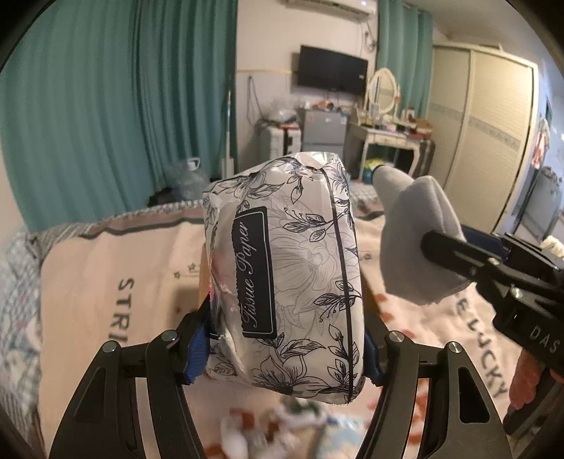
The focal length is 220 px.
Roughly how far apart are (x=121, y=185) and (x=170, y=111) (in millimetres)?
883

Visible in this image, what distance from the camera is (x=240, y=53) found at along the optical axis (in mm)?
1400

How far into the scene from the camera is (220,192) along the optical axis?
0.113 m

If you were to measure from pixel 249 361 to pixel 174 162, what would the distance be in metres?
2.188

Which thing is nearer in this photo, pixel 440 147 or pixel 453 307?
pixel 453 307

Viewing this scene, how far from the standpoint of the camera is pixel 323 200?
8.8 cm

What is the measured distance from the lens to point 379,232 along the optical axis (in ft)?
1.648

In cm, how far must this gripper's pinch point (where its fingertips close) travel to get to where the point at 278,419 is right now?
23.0

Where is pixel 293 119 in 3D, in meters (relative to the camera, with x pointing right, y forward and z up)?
(0.112, 1.580, 0.956)

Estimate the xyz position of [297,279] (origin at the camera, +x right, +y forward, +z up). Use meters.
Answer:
(0.007, 0.081, -0.016)

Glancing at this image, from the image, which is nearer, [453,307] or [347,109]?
[453,307]

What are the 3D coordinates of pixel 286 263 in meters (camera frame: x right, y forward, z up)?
(0.002, 0.083, -0.010)

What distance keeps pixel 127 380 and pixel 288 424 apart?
0.228 metres

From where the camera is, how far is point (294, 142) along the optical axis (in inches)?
64.15

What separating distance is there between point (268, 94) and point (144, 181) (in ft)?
4.534

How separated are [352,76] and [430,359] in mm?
2352

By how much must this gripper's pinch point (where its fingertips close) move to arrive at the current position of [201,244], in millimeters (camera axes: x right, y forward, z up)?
(-172, 322, 18)

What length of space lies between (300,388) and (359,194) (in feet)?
2.108

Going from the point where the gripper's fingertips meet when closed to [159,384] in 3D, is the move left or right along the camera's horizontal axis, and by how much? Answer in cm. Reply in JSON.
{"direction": "left", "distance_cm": 3.8}

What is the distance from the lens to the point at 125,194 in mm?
1290

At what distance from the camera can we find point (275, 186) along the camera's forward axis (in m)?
0.094

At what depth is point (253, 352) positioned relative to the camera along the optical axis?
8.2 cm

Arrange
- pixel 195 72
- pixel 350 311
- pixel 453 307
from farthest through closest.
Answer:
pixel 195 72 → pixel 453 307 → pixel 350 311

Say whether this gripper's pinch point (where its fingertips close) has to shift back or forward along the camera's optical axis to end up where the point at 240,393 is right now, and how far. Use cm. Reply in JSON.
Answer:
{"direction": "forward", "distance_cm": 11.9}

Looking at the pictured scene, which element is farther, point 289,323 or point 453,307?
point 453,307

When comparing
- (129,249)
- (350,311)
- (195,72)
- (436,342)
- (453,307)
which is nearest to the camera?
(350,311)

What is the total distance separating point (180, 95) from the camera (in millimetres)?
1514
